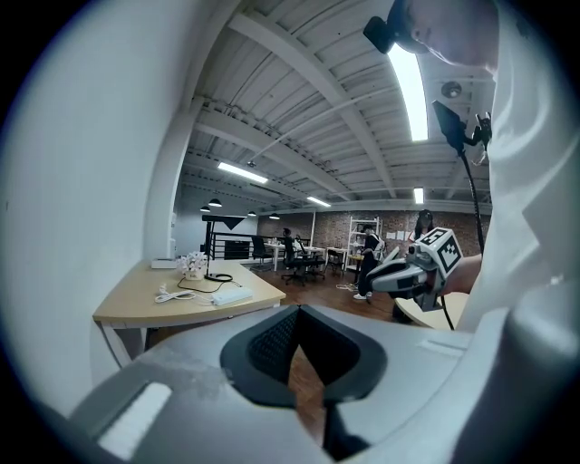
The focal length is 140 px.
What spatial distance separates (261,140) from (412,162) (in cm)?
299.0

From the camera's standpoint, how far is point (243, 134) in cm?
189.2

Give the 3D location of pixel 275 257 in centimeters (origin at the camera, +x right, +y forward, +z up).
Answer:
(-45.8, 358.9, -63.8)

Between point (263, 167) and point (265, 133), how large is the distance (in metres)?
1.331

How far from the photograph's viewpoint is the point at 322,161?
9.630 feet

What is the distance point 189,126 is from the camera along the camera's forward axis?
1.258m

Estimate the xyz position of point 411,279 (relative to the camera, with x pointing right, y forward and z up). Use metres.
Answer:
(0.202, 0.181, -0.077)

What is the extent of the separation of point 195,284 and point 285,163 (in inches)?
104.55

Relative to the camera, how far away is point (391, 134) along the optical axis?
161.7 centimetres

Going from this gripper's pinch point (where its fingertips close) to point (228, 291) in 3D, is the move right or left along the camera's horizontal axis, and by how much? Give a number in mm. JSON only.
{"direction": "left", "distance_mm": 350}

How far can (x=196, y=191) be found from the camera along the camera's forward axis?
4535 millimetres

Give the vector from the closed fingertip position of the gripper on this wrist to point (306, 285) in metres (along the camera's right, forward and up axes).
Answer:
(0.303, 2.717, -1.046)

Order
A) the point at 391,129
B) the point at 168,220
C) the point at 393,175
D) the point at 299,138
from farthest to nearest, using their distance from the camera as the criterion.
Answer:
the point at 393,175
the point at 299,138
the point at 391,129
the point at 168,220

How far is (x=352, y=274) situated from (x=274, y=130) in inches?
161.18

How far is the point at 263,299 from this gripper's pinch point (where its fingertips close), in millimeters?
691

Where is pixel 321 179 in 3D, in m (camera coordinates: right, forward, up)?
(0.726, 3.258, 1.359)

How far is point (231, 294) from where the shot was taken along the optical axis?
64.7 cm

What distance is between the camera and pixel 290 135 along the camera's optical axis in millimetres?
2207

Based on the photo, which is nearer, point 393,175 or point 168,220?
point 168,220

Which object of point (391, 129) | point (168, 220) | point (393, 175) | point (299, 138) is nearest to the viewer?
point (168, 220)

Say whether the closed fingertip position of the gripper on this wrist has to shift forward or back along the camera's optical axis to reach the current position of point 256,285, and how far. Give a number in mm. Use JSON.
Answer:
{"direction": "forward", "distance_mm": 786}

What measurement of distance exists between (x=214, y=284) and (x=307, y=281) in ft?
8.366

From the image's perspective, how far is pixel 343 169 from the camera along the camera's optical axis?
3.051 meters

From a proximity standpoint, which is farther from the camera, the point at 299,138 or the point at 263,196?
the point at 263,196

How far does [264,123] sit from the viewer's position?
1.921 metres

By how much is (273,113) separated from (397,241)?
4.513 meters
